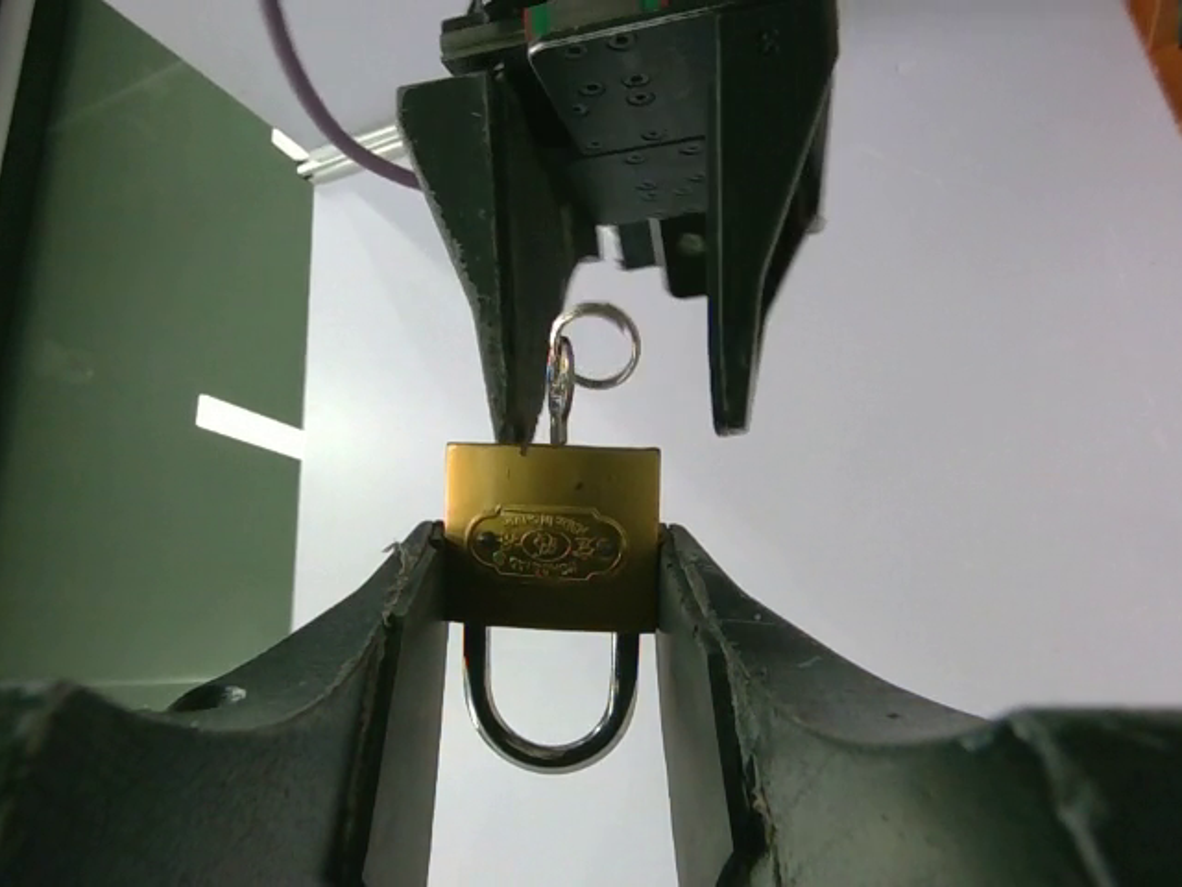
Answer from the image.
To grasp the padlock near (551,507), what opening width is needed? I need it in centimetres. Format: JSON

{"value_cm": 3.5}

